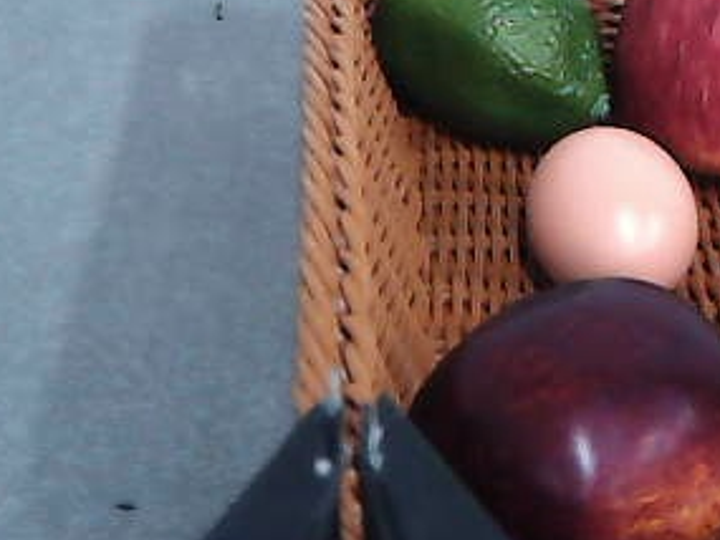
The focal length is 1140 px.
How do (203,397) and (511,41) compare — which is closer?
(203,397)

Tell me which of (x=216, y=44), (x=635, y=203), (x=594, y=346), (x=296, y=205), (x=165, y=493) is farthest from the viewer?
(x=216, y=44)

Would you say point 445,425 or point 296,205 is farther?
point 296,205

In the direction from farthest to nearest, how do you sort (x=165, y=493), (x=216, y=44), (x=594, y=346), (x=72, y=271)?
1. (x=216, y=44)
2. (x=72, y=271)
3. (x=165, y=493)
4. (x=594, y=346)

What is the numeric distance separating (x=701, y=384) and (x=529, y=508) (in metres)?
0.038

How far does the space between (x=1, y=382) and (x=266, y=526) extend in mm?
205

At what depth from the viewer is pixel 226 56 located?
1.404 feet

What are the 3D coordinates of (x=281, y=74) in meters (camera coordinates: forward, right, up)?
(0.421, -0.029, 0.073)

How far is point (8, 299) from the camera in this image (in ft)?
1.025

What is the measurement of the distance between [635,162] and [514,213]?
55 mm

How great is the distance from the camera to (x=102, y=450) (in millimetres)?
274

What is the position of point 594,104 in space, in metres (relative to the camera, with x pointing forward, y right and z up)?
(0.348, 0.072, 0.051)

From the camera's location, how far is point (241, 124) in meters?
0.391

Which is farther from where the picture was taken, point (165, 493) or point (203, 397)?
point (203, 397)

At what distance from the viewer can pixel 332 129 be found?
274 mm

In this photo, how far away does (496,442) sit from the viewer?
0.204m

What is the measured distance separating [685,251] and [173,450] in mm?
134

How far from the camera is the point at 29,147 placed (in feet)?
1.214

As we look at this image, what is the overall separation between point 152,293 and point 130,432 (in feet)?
0.166

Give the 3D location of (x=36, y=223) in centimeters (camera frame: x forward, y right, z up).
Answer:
(33.9, -9.5, 1.4)

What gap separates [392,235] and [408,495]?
7.15 inches

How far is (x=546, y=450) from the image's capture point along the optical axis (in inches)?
7.87

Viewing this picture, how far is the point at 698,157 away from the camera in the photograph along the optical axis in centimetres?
34.4
